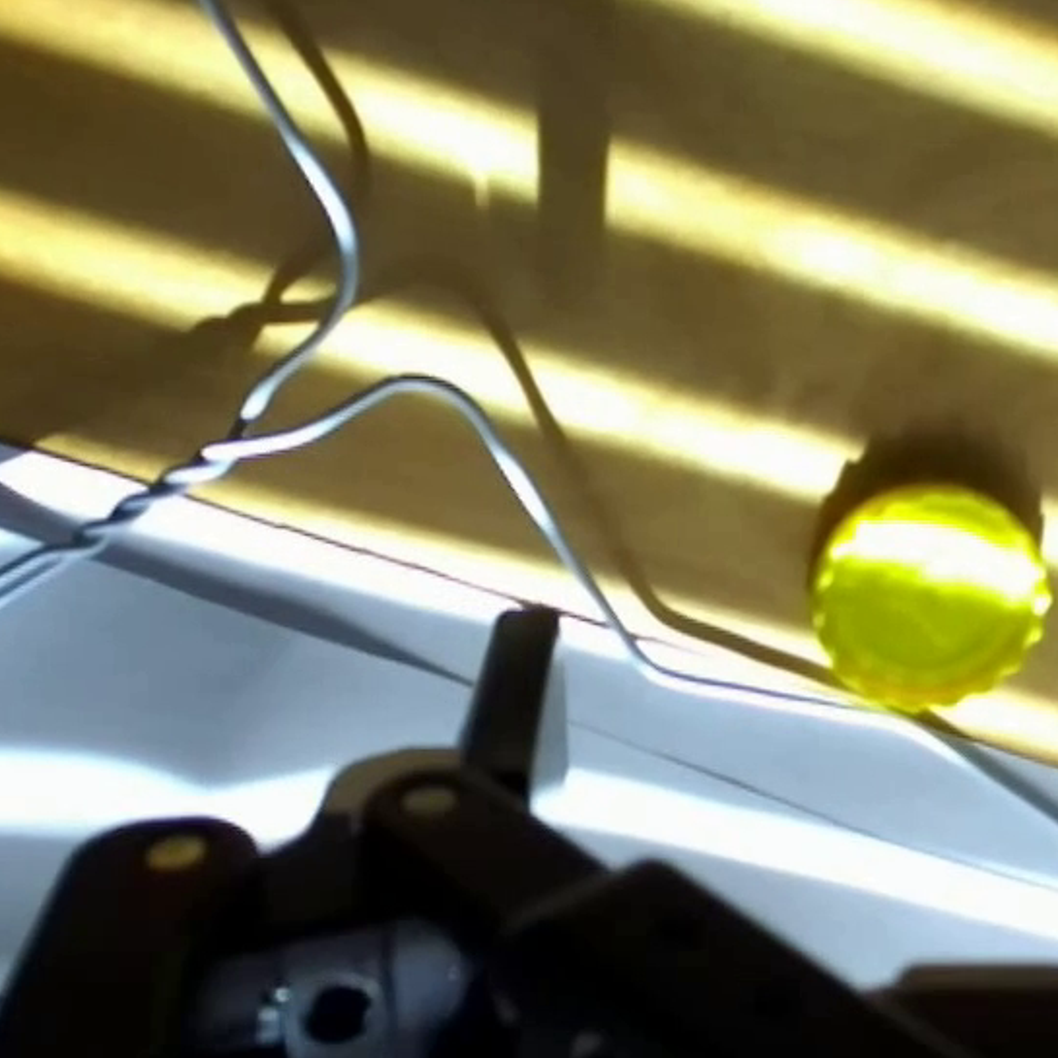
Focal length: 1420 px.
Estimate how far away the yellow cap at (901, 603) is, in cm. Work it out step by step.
Physical size ≈ 3.1 cm
Endpoints: (818, 635), (1038, 553)
Size in the image = √((1038 - 818)² + (635 - 553)²) = 235 px
Depth = focal length · physical size / size in the image = 1420 · 3.1 / 235 = 18.7 cm
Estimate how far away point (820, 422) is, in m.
0.186
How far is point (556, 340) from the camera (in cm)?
18.0
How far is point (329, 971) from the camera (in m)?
0.112
